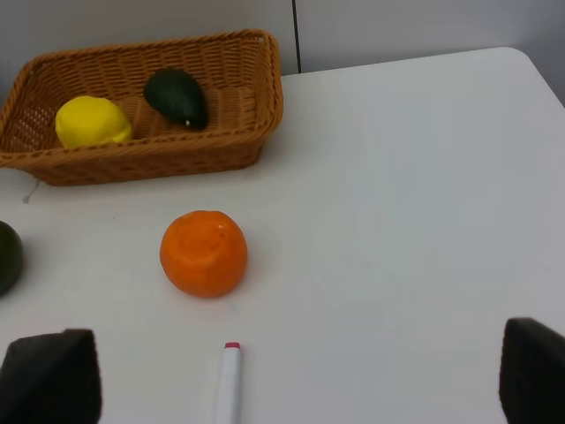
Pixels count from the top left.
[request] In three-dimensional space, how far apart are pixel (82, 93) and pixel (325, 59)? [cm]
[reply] 29.9 cm
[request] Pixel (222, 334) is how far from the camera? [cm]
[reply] 42.2 cm
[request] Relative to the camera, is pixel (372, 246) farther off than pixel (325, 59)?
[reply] nope
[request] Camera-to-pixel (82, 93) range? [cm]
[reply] 63.1 cm
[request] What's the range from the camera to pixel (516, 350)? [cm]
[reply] 11.1 cm
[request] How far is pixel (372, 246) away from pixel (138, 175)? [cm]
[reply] 24.6 cm
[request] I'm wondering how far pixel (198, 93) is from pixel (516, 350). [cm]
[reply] 52.2 cm
